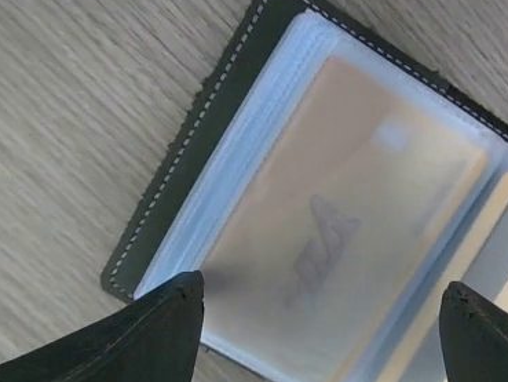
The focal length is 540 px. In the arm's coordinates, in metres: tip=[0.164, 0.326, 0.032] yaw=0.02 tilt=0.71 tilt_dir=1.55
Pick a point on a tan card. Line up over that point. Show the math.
Tan card: pixel (364, 178)
Spot straight below the gripper: (317, 284)
Offset right in the image: about 0.013 m
Offset up in the image: about 0.031 m
Image right, in the arm's axes = (cos(yaw), sin(yaw)) = (cos(0.02), sin(0.02)) = (1.000, 0.020)
Image up, in the arm's axes = (-sin(yaw), cos(yaw)) = (-0.020, 1.000)
Move = offset right * image right + offset up * image up = 0.013 * (1.000, 0.020) + 0.031 * (-0.020, 1.000) = (0.012, 0.031) m
Target = tip + move = (0.164, 0.326) + (0.012, 0.031) = (0.176, 0.357) m
Length of the move = sqrt(0.012^2 + 0.031^2) = 0.033 m
Already lined up (within 0.02 m)? 0.033 >= 0.02, so no
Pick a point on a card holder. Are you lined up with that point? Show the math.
Card holder: pixel (333, 185)
Spot straight below the gripper: (317, 284)
Offset right in the image: about 0.004 m
Offset up in the image: about 0.029 m
Image right, in the arm's axes = (cos(yaw), sin(yaw)) = (cos(0.02), sin(0.02)) = (1.000, 0.020)
Image up, in the arm's axes = (-sin(yaw), cos(yaw)) = (-0.020, 1.000)
Move = offset right * image right + offset up * image up = 0.004 * (1.000, 0.020) + 0.029 * (-0.020, 1.000) = (0.003, 0.029) m
Target = tip + move = (0.164, 0.326) + (0.003, 0.029) = (0.167, 0.355) m
Length of the move = sqrt(0.003^2 + 0.029^2) = 0.029 m
Lined up (within 0.02 m)? 0.029 >= 0.02, so no
